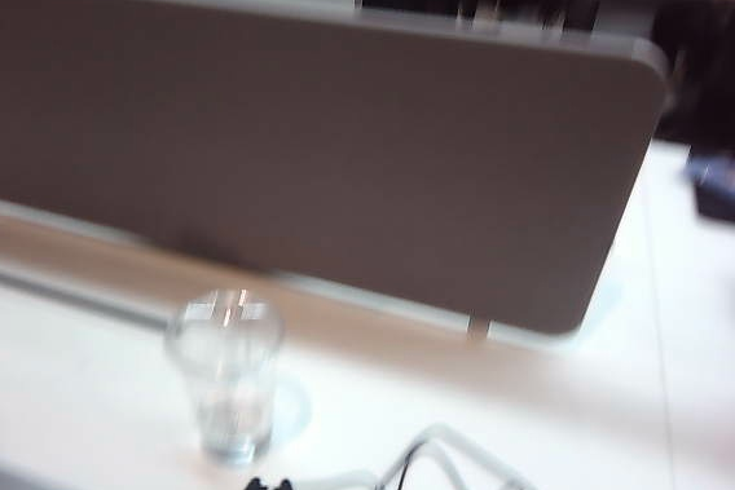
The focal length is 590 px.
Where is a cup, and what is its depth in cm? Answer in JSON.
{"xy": [224, 336], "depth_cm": 46.6}
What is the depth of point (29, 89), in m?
0.707
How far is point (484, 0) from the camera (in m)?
3.091
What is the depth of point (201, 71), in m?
0.603
